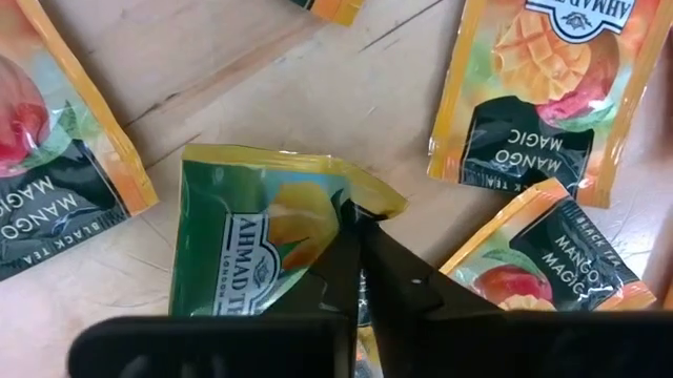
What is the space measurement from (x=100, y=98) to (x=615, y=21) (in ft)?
0.482

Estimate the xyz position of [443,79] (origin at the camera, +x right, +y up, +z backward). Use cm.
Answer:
(3.2, 3.2, -10.1)

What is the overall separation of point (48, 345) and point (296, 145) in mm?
100

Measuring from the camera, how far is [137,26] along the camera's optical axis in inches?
3.47

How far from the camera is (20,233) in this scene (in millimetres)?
93

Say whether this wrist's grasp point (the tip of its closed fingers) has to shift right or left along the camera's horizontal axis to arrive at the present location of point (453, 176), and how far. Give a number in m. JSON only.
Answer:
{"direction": "right", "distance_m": 0.026}

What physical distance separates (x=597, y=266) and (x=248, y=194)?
12.1cm

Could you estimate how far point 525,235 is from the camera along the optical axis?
0.113 m

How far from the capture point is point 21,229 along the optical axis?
0.304ft

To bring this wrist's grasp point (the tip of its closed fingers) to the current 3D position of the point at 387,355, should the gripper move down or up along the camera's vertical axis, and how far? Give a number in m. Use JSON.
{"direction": "down", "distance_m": 0.020}

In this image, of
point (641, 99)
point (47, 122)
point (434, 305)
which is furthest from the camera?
point (641, 99)

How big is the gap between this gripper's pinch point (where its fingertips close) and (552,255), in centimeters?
6.4

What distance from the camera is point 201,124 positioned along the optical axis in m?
0.095

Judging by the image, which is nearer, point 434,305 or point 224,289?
point 434,305

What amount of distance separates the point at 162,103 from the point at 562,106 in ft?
0.384

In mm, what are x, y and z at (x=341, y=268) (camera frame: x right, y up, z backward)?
(1, -18, -76)

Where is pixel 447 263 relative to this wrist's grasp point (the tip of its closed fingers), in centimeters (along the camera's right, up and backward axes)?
(2.7, -0.6, -0.4)

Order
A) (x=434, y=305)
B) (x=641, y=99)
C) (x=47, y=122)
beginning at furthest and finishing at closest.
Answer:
(x=641, y=99), (x=47, y=122), (x=434, y=305)

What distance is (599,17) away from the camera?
99 mm

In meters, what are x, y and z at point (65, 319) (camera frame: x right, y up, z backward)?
(-0.083, -0.041, -0.105)

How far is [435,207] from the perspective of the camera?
0.110 metres

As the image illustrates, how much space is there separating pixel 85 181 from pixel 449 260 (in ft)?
0.363

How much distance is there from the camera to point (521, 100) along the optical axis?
0.334 ft

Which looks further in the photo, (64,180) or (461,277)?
(461,277)

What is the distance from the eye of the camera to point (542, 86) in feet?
0.333

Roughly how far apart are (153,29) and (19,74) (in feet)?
0.112
